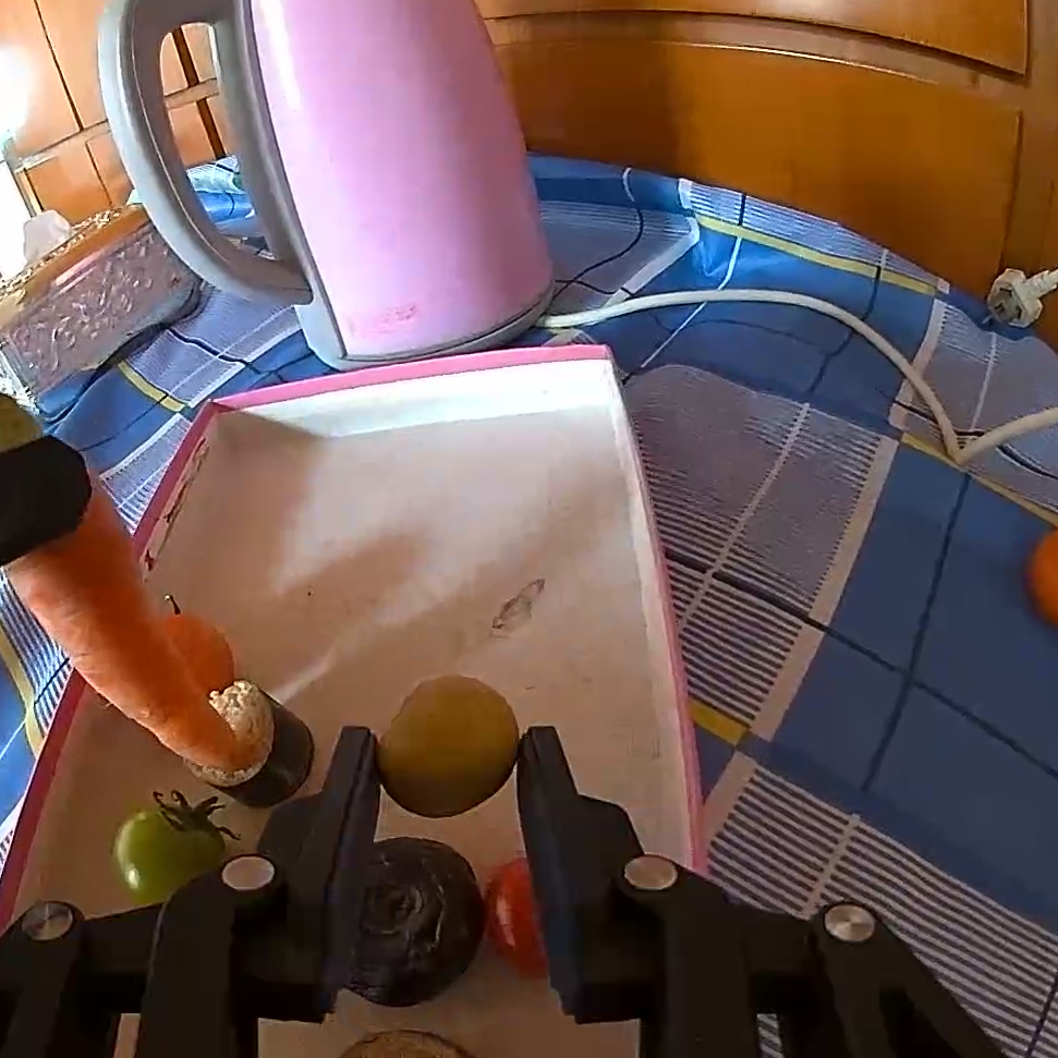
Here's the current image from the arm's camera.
(1) If the green tomato @ (162, 850) should be pushed toward the dark round fruit @ (413, 919), do the fingers go on its left or right side in the camera image?
Solution: Left.
(2) In OpenGL-style texture coordinates with v = 0 at the bottom of the image, which has the greater v, the dark round fruit @ (413, 919) or the yellow-green round fruit @ (449, 746)?
Solution: The yellow-green round fruit.
